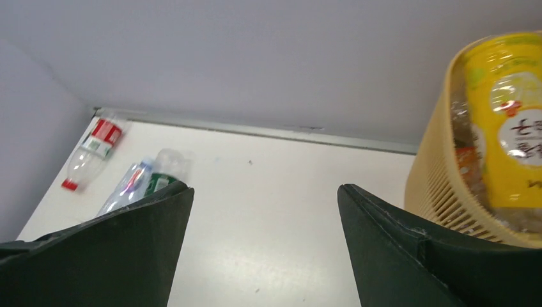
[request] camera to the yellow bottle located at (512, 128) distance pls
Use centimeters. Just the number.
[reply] 25.8
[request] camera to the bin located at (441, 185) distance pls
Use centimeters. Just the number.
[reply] 30.3
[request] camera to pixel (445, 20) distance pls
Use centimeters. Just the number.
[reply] 34.7
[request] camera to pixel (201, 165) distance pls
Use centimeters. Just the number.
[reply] 66.0
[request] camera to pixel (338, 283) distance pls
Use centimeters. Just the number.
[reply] 48.6
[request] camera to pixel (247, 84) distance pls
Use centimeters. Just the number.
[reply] 57.7
